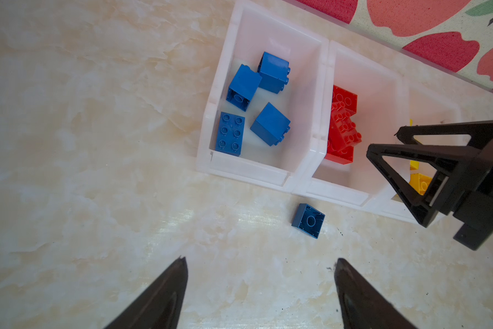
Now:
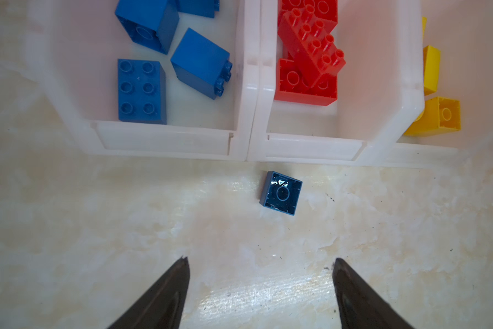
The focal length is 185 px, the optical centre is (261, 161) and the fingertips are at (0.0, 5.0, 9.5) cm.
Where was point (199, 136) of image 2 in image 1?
[269, 171]
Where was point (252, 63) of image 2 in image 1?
[314, 137]
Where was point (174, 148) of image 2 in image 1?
[251, 176]
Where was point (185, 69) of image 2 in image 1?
[262, 126]
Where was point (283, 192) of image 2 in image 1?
[311, 220]
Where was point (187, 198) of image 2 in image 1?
[242, 212]
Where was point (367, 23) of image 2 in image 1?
[375, 118]
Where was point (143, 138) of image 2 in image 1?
[235, 166]
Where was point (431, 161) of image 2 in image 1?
[413, 218]
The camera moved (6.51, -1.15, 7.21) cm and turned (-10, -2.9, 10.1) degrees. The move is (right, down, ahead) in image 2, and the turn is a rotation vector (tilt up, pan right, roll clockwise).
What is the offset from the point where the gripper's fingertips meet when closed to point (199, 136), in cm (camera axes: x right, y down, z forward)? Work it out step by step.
Match in image 1: (269, 171)
Lens distortion: small
Corrected for the turn = (269, 171) rotated by (10, 2.9, -10.1) degrees = (277, 136)
Shift in x = 277 - 199 = 78 px
Pixels from centre = 277 - 261 = 16 px
Depth = (focal length * move right - pixels from centre * move ahead) / shift = (185 * 6.51 - 16 * 7.21) / 78 = (1204.35 - 115.36) / 78 = 1088.99 / 78 = 14.0 cm
Right of the camera = (x - centre x) * depth / focal length = (199 - 261) * 14.0 / 185 = -4.7 cm
Down from the camera = (y - centre y) * depth / focal length = (136 - 161) * 14.0 / 185 = -1.9 cm
From the fingertips = (right, down, depth) - fingertips = (-4.7, -1.9, 14.0) - (0.0, 5.0, 9.5) = (-4.7, -6.9, 4.5) cm
Between the fingers? no
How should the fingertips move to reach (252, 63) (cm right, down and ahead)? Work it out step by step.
Match in image 1: (314, 137)
Lens distortion: small
Corrected for the turn = (314, 137) rotated by (10, 2.9, -10.1) degrees = (319, 92)
Shift in x = 319 - 252 = 67 px
Pixels from centre = 319 - 261 = 58 px
Depth = (focal length * move right - pixels from centre * move ahead) / shift = (185 * 6.51 - 58 * 7.21) / 67 = (1204.35 - 418.18) / 67 = 786.17 / 67 = 11.7 cm
Right of the camera ~ -0.6 cm
Down from the camera ~ -5.8 cm
From the fingertips = (right, down, depth) - fingertips = (-0.6, -5.8, 11.7) - (0.0, 5.0, 9.5) = (-0.6, -10.8, 2.2) cm
Between the fingers? no
